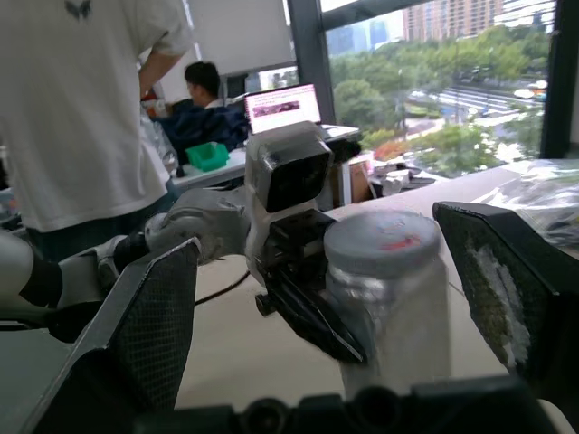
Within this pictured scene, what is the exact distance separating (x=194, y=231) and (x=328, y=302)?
176mm

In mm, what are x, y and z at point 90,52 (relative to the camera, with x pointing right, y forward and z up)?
(-495, 899, 417)

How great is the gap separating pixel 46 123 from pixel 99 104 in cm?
13.7

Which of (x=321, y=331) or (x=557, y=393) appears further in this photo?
(x=321, y=331)

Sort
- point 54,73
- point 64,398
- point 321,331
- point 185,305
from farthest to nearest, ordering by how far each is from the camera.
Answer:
point 54,73 > point 321,331 > point 185,305 > point 64,398

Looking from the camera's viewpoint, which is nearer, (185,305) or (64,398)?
(64,398)

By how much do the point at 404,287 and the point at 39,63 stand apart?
106.2cm

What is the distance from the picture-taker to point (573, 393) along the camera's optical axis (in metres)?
0.059

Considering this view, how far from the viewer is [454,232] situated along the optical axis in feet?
0.302

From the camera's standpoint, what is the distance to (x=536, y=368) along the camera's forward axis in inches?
2.49

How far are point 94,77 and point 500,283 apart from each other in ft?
3.510

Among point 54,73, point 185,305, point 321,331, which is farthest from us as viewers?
point 54,73

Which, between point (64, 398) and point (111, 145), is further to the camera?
point (111, 145)

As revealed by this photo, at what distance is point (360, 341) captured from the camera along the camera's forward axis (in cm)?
15.3

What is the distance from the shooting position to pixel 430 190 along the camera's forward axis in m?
0.729

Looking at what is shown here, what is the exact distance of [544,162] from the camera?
695 millimetres

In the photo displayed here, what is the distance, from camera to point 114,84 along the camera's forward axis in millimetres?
935

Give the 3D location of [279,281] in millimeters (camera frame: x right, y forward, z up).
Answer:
(-3, 212, -39)

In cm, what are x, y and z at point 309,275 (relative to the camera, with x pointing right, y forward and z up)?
(1.5, 20.7, -3.5)

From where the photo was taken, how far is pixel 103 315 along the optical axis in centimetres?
6.7

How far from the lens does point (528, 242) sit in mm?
68

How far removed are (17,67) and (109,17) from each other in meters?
0.256
